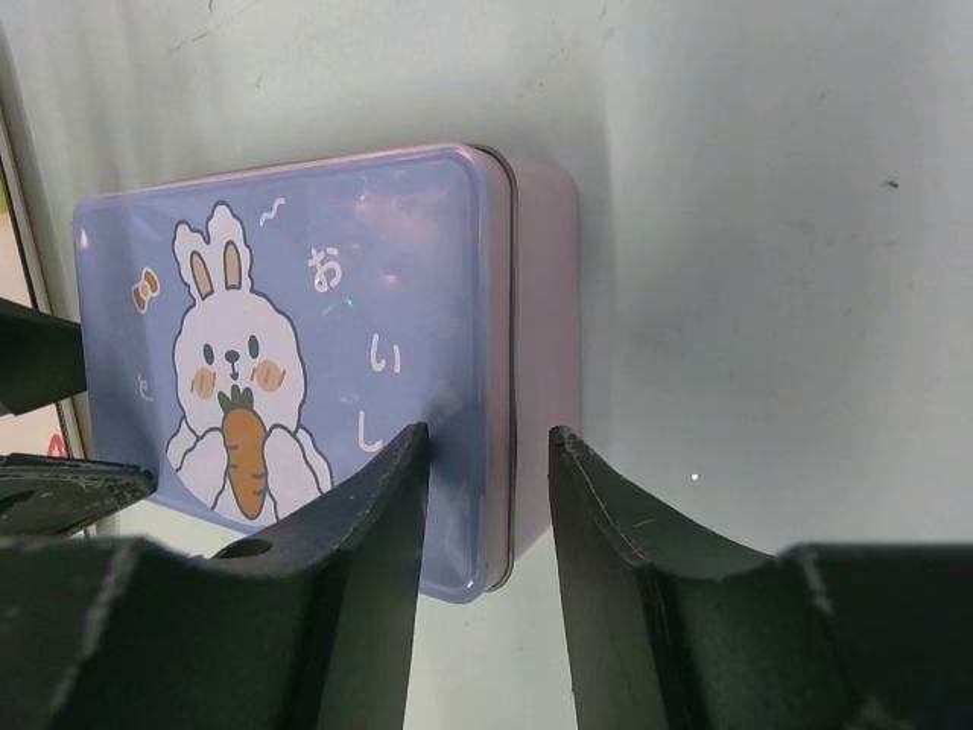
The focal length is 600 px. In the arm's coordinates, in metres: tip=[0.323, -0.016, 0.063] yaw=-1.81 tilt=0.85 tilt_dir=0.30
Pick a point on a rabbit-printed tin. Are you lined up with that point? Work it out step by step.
Rabbit-printed tin: pixel (278, 315)
Spot straight below the gripper: (488, 436)
Error right in the image ≈ -0.067 m
Error up in the image ≈ 0.028 m
Image right, in the arm's axes = (cos(yaw), sin(yaw)) = (cos(-1.81), sin(-1.81)) = (-0.237, -0.972)
Image up, in the arm's axes = (-sin(yaw), cos(yaw)) = (0.972, -0.237)
Move = error right · image right + error up · image up = -0.067 · (-0.237, -0.972) + 0.028 · (0.972, -0.237) = (0.043, 0.058) m
New position = tip + move = (0.323, -0.016) + (0.043, 0.058) = (0.366, 0.042) m
Distance to move = √(0.043² + 0.058²) = 0.072 m
Lined up (within 0.02 m)? 0.072 ≥ 0.02, so no
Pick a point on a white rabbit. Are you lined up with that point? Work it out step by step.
White rabbit: pixel (240, 452)
Spot straight below the gripper: (488, 436)
Error right in the image ≈ -0.089 m
Error up in the image ≈ -0.018 m
Image right, in the arm's axes = (cos(yaw), sin(yaw)) = (cos(-1.81), sin(-1.81)) = (-0.237, -0.972)
Image up, in the arm's axes = (-sin(yaw), cos(yaw)) = (0.972, -0.237)
Move = error right · image right + error up · image up = -0.089 · (-0.237, -0.972) + (-0.018) · (0.972, -0.237) = (0.004, 0.091) m
New position = tip + move = (0.323, -0.016) + (0.004, 0.091) = (0.327, 0.075) m
Distance to move = √(0.004² + 0.091²) = 0.091 m
Lined up (within 0.02 m)? 0.091 ≥ 0.02, so no
